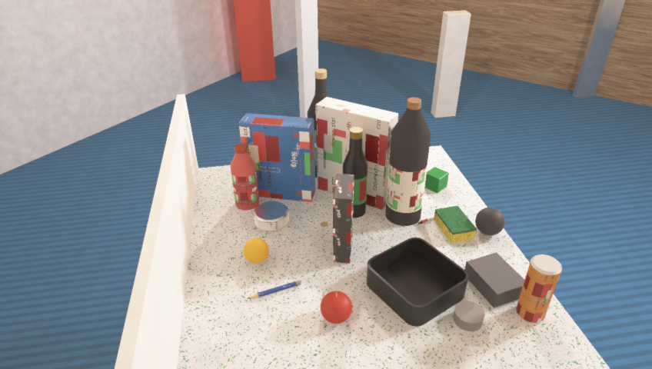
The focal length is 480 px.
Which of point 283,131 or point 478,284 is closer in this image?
point 478,284

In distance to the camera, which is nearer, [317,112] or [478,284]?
[478,284]

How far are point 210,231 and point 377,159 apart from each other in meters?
0.44

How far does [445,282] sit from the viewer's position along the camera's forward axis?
3.299 ft

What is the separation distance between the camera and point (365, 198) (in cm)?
118.6

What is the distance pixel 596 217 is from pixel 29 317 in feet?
9.08

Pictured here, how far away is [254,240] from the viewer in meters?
1.04

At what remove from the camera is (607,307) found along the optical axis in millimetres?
2034

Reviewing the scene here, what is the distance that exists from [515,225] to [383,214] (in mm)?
1548

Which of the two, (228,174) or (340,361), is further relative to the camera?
(228,174)

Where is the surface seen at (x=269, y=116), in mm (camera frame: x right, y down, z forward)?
(-140, -169, 1190)

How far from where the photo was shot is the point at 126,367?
0.58 m

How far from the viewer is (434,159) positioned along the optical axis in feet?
4.70

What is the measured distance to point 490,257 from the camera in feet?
3.33

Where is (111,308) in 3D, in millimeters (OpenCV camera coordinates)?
(-920, 532, 2052)

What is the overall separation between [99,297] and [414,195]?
162.1cm

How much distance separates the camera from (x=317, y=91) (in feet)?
4.05
